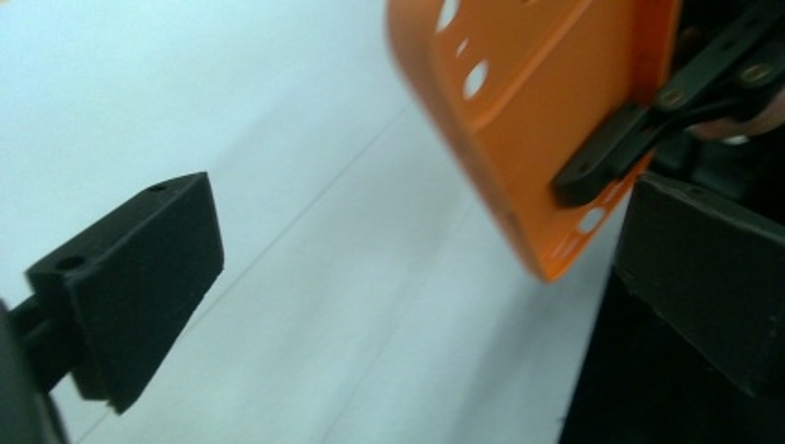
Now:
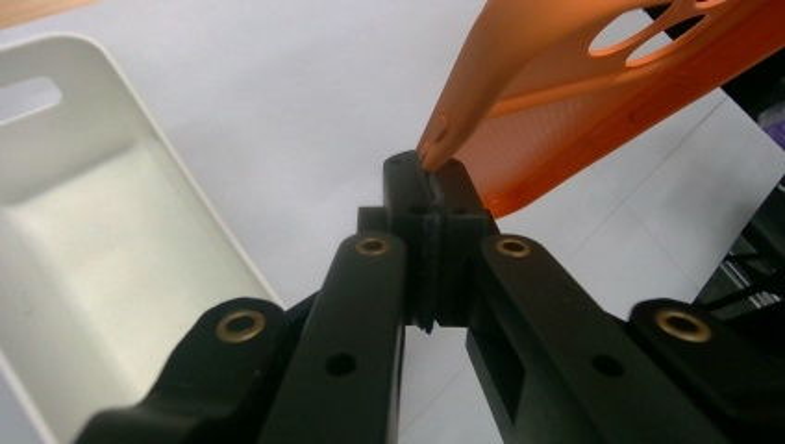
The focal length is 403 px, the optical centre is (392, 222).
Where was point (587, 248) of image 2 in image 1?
[469, 227]
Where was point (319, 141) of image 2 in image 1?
[79, 195]
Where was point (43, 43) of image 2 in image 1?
out of view
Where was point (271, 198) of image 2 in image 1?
[0, 285]
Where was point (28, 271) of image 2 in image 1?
out of view
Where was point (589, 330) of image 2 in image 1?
on the gripper
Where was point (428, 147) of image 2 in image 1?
moved
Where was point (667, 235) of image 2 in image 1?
hidden
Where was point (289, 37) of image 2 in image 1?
[33, 88]
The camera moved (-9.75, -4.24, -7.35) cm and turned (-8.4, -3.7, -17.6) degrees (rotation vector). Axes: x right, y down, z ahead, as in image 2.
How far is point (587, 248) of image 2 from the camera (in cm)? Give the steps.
Same point in image 1: (469, 227)
Lens distortion: small
Without the rotation = (469, 227) rotated by (8.4, 3.7, 17.6) degrees = (500, 196)
Parallax in x = 500 - 587 = -87 px
Pixels from centre = 500 - 392 = 108 px
Depth = (focal length × move right - pixels from centre × move ahead) / parallax = (403 × (-9.75) - 108 × (-7.35)) / (-87) = (-3929.25 - (-793.8)) / (-87) = -3135.45 / (-87) = 36.0 cm
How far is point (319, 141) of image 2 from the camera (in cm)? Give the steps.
Same point in image 1: (79, 195)
Lens distortion: small
Without the rotation = (79, 195) rotated by (8.4, 3.7, 17.6) degrees = (139, 48)
Parallax in x = 139 - 319 = -180 px
Pixels from centre = 139 - 392 = -253 px
Depth = (focal length × move right - pixels from centre × move ahead) / parallax = (403 × (-9.75) - (-253) × (-7.35)) / (-180) = (-3929.25 - 1859.55) / (-180) = -5788.8 / (-180) = 32.2 cm
